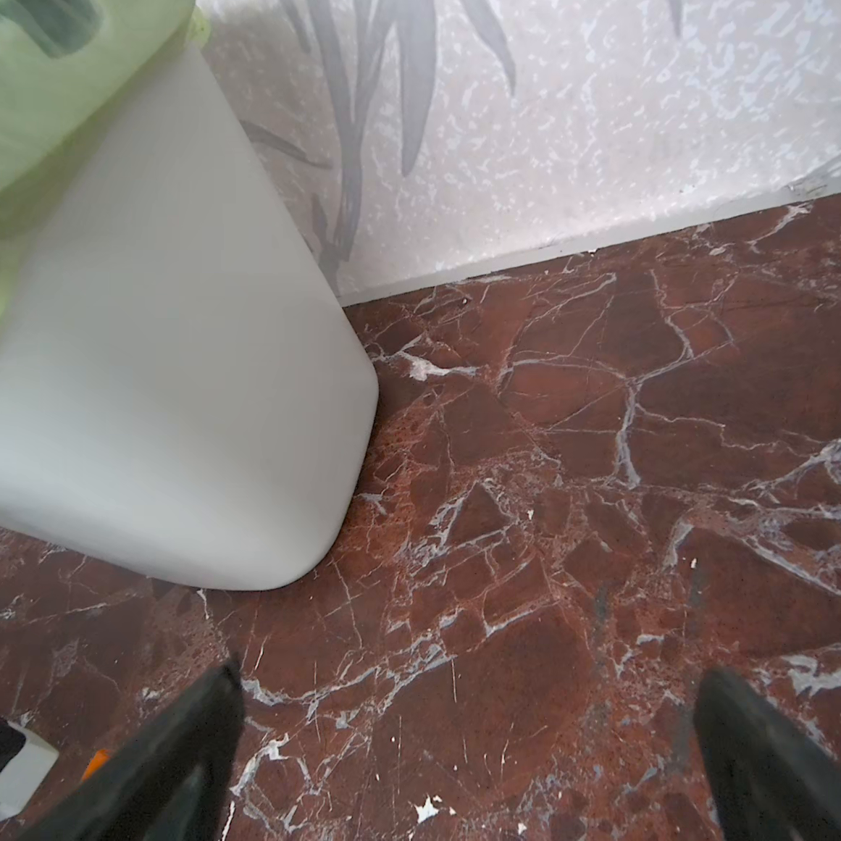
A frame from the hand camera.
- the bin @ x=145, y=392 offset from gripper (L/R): left: 13 cm
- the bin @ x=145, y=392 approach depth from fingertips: 13 cm
